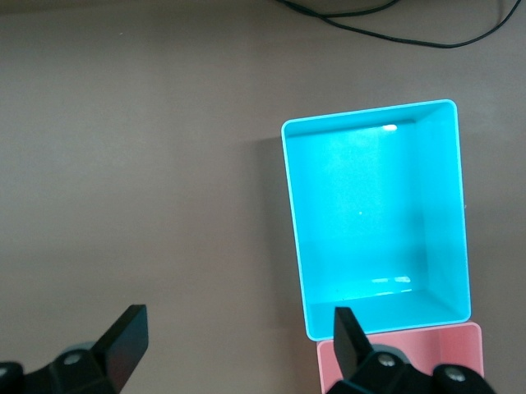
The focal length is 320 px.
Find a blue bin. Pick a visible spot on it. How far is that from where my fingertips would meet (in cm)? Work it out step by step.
Where the fingertips would meet: pixel (244, 314), depth ≈ 16.4 cm
Blue bin: pixel (375, 176), depth ≈ 53.7 cm
Forward = object depth - fingertip depth = 53.7 - 16.4 = 37.3 cm
Right of the fingertips ≈ 19.7 cm
Down from the fingertips ≈ -9.7 cm
Total distance = sqrt(forward^2 + right^2 + down^2) = sqrt(37.3^2 + 19.7^2 + (-9.7)^2) = 43.3 cm
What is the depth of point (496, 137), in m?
0.53
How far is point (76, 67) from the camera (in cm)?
52.5
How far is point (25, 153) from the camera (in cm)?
53.7
